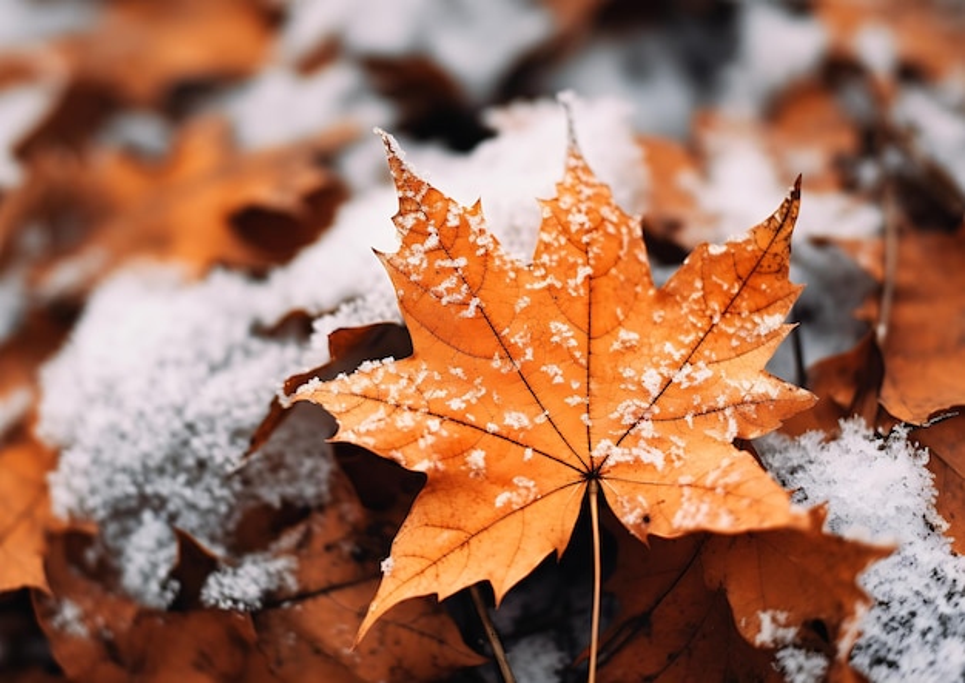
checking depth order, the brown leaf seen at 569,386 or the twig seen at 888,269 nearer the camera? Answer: The brown leaf.
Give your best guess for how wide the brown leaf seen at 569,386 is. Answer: 0.085 metres.
